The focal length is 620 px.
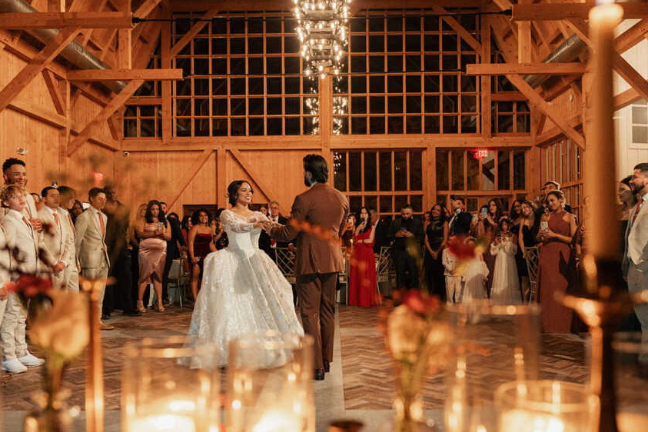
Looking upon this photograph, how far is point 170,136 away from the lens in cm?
1369

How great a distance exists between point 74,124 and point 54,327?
12.1 meters

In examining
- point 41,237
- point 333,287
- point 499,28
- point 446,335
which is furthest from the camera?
point 499,28

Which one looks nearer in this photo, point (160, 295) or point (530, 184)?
point (160, 295)

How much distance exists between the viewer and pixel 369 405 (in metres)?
3.46

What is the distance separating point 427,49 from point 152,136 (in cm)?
649

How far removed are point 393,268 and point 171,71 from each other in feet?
16.4

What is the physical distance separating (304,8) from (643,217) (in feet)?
11.2

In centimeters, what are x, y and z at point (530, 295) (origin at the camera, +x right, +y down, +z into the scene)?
(257, 99, 777)

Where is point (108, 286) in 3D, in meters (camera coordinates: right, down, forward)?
(-2.59, 0.84, 7.33)

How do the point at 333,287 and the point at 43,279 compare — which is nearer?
the point at 43,279

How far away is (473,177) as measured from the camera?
13.6 metres

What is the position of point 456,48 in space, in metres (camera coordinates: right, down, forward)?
(2.95, -3.74, 13.84)

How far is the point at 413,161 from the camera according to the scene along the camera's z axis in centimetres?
1367

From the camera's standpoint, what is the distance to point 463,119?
1376cm

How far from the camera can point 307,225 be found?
1.01 meters

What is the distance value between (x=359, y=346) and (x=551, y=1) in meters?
7.95

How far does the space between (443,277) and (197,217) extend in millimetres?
3718

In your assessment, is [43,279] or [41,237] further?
[41,237]

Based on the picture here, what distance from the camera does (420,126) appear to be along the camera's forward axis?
13.7m

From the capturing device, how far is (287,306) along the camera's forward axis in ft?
16.2

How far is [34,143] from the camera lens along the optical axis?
1002cm

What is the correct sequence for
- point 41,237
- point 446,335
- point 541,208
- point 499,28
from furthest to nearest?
1. point 499,28
2. point 541,208
3. point 41,237
4. point 446,335
